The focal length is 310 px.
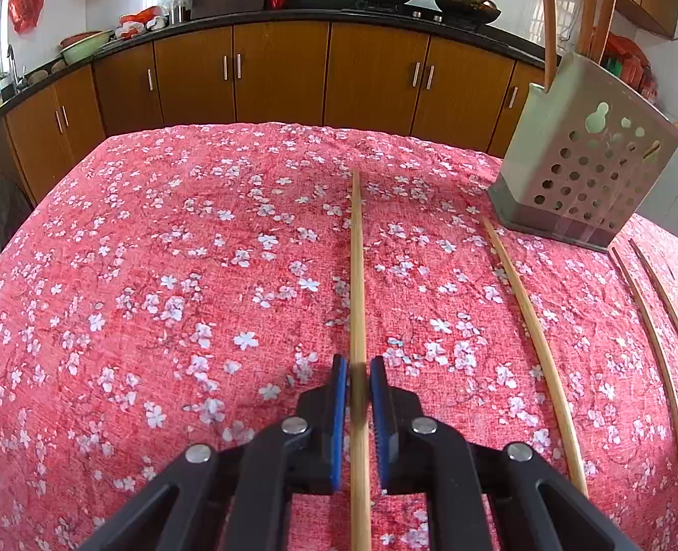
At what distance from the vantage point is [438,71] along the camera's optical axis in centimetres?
98.8

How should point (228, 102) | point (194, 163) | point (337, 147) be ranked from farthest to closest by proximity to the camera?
1. point (228, 102)
2. point (337, 147)
3. point (194, 163)

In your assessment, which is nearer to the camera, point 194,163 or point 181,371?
point 181,371

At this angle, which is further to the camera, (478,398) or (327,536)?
(478,398)

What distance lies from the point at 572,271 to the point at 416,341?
14.9cm

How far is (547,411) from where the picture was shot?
4.53 inches

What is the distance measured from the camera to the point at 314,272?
16.3 cm

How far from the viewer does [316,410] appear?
0.086m

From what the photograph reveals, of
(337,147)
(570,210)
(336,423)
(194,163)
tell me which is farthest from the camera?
(337,147)

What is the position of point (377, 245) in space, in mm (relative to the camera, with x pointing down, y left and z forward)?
(-18, -22, 180)

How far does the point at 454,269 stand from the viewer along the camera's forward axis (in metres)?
0.173

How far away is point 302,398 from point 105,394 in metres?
0.099

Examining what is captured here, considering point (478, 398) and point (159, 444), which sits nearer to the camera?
point (159, 444)

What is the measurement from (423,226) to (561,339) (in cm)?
11.4

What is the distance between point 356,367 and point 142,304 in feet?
0.374

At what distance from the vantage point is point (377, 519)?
8.6cm

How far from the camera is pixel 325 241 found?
0.180m

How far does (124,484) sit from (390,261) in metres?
0.174

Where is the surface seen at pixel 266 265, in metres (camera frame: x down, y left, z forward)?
(-0.005, 0.039, 0.163)

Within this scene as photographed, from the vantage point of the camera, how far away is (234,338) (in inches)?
5.23

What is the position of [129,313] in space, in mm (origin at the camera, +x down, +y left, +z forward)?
(18, 110, 135)

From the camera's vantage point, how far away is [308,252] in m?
0.172
